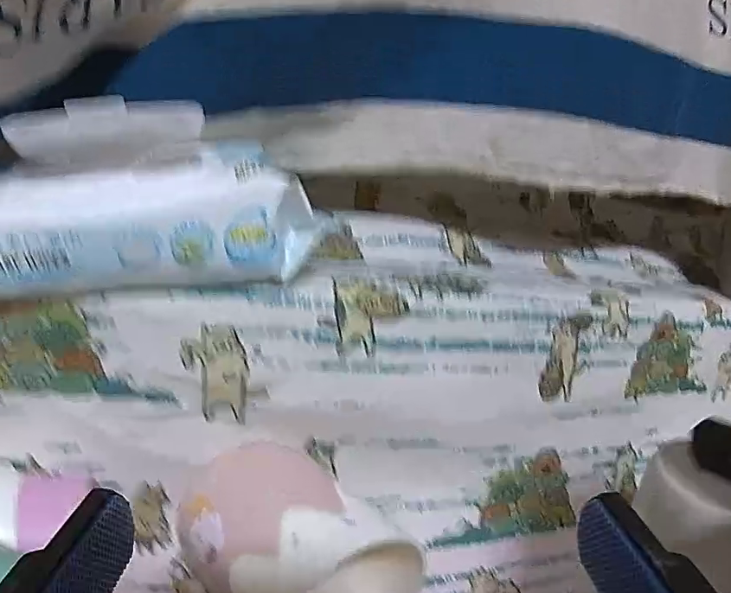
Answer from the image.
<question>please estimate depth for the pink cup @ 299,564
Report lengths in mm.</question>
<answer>175 mm</answer>
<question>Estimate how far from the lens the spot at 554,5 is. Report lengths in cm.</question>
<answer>29.4 cm</answer>
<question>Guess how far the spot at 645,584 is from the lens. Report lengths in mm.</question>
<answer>72 mm</answer>
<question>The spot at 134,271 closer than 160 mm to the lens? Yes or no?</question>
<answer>no</answer>
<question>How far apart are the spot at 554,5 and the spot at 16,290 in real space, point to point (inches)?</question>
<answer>13.7 in</answer>
